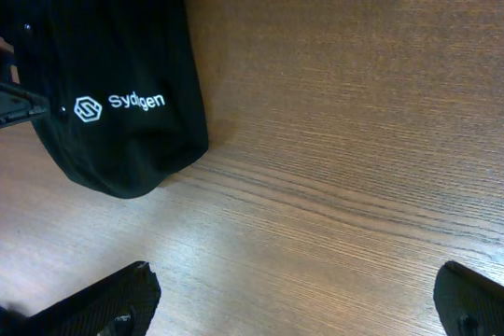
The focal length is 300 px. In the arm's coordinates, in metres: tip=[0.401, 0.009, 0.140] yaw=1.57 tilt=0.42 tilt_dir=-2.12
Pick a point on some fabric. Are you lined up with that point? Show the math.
Fabric: at (104, 49)
Going straight down, the gripper lands at: (366, 173)
Error right in the image ≈ -0.211 m
Error up in the image ≈ 0.096 m
Image right, in the arm's axes = (cos(yaw), sin(yaw)) = (cos(1.57), sin(1.57)) = (0.001, 1.000)
Image up, in the arm's axes = (-sin(yaw), cos(yaw)) = (-1.000, 0.001)
Move = error right * image right + error up * image up = -0.211 * (0.001, 1.000) + 0.096 * (-1.000, 0.001) = (-0.096, -0.211) m
Goal = tip + move = (0.401, 0.009) + (-0.096, -0.211) = (0.305, -0.202) m
Length of the move = sqrt((-0.096)^2 + (-0.211)^2) = 0.232 m
Lined up (within 0.02 m)? 0.232 >= 0.02, so no
